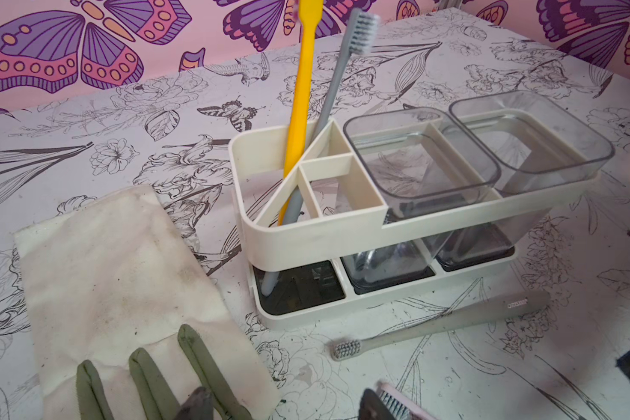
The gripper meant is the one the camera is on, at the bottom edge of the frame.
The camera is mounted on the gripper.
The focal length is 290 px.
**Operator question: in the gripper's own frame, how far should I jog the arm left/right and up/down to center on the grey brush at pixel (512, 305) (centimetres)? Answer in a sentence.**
Move the gripper 17.7 centimeters to the right and 5.6 centimeters down.

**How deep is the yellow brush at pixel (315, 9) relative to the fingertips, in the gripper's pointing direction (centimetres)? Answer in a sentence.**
Ignoring sideways offset, the yellow brush at pixel (315, 9) is ahead of the fingertips along the approach axis by 11.9 centimeters.

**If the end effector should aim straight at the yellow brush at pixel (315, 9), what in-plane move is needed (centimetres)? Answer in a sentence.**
Lining the jaws up with the yellow brush at pixel (315, 9) requires a translation of 1.5 centimeters to the right and 12.1 centimeters up.

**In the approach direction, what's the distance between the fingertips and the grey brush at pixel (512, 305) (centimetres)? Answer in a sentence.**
The grey brush at pixel (512, 305) lies ahead of the gripper tips, along the gripper axis, by 11.7 centimeters.

